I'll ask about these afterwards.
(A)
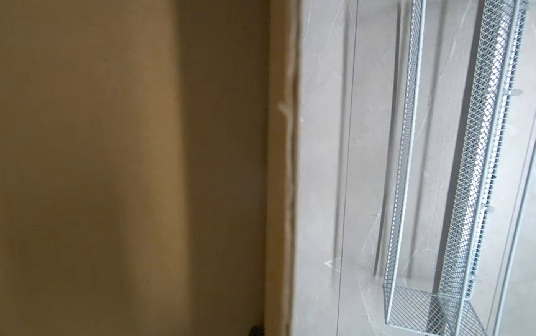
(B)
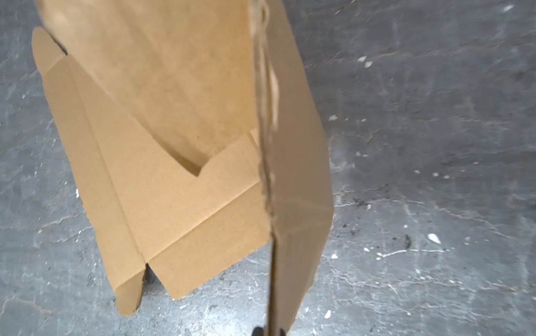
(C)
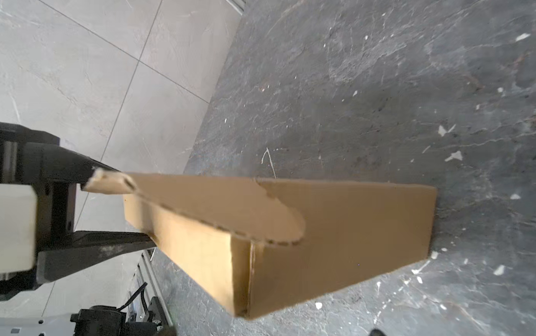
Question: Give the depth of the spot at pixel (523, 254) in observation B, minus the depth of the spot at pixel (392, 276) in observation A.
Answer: -15.5 cm

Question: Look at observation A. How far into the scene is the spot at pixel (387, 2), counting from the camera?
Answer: 39.9 cm

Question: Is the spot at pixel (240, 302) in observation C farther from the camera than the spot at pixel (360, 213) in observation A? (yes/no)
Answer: no

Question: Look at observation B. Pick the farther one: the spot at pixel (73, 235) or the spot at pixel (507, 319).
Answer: the spot at pixel (73, 235)

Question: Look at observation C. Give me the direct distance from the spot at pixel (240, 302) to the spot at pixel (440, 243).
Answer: 16.5 cm

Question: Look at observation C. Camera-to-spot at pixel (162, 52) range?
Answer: 70.5 cm

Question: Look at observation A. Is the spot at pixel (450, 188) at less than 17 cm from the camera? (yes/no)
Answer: no

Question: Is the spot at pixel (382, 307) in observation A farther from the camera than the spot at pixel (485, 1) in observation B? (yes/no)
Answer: yes

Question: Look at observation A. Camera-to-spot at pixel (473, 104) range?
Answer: 37.2 cm

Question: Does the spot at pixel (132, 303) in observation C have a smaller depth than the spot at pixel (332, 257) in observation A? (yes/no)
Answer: no

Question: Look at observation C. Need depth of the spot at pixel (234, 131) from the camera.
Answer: 52.0 cm

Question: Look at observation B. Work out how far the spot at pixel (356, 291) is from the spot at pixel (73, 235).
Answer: 31.3 cm

